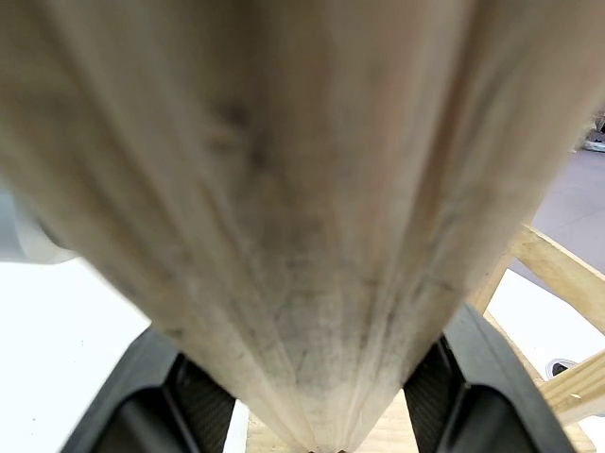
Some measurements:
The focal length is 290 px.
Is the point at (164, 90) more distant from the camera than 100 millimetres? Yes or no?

No

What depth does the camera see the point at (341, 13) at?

About 44 millimetres

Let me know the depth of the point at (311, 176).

About 51 millimetres

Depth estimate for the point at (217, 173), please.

About 51 millimetres

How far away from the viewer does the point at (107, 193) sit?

About 52 millimetres

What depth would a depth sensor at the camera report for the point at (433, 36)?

About 57 millimetres

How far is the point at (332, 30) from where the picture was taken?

About 44 millimetres

